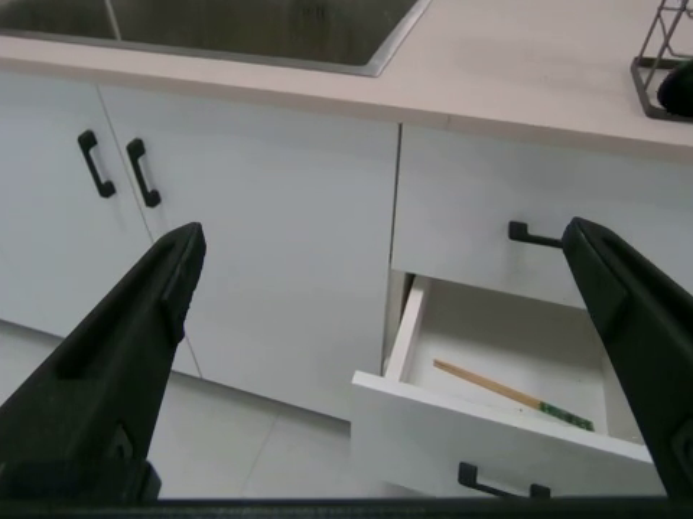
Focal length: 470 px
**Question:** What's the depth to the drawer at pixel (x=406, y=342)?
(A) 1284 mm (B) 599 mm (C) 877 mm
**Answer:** B

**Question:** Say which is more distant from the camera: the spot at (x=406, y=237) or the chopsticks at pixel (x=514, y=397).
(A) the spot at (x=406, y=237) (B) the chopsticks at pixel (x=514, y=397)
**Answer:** B

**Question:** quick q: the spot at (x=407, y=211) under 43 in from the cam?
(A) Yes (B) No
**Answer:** A

